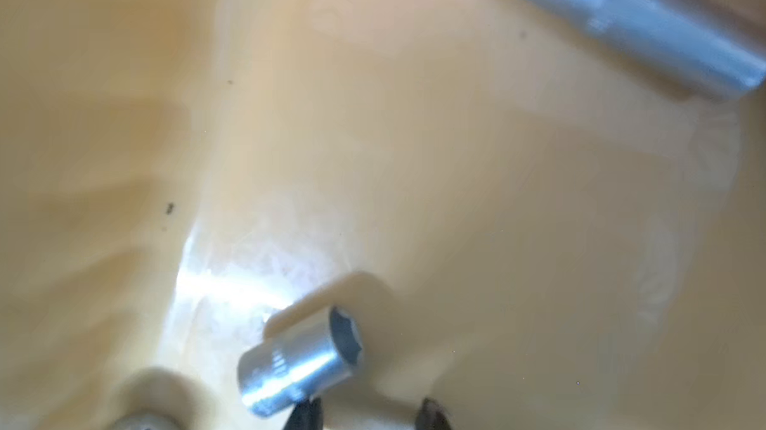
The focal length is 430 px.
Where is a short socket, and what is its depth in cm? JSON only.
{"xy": [302, 365], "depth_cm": 8.8}
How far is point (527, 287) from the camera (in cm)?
8.5
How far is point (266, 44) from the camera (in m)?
0.082
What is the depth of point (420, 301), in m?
0.089
